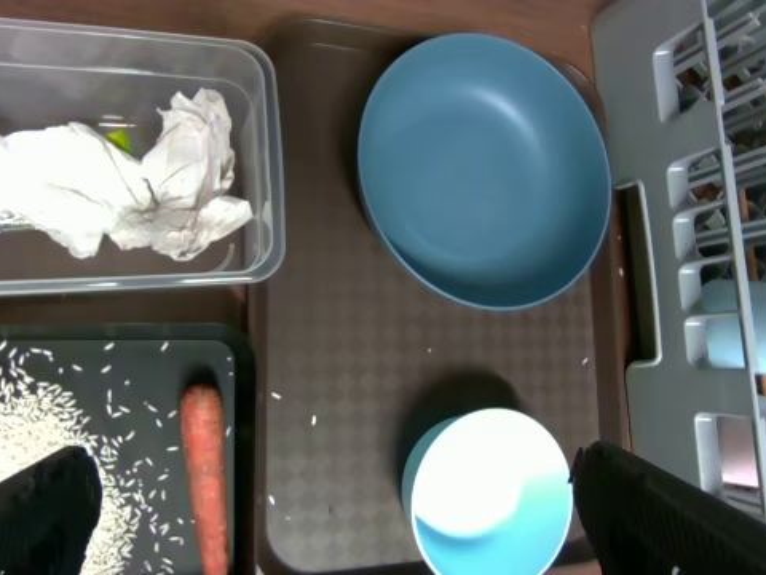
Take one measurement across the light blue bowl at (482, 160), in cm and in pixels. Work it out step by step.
Physical size ≈ 19.4 cm
Edges: (359, 171), (608, 171)
Size in the image = 608 - 359 = 249 px
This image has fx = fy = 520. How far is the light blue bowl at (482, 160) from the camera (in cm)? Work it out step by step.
Depth = focal length * physical size / size in the image = 520 * 19.4 / 249 = 40.5 cm
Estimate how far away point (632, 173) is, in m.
0.433
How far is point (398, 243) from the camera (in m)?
0.392
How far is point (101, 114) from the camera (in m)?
0.334
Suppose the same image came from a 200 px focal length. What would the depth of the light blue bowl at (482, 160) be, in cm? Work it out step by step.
Depth = focal length * physical size / size in the image = 200 * 19.4 / 249 = 15.6 cm
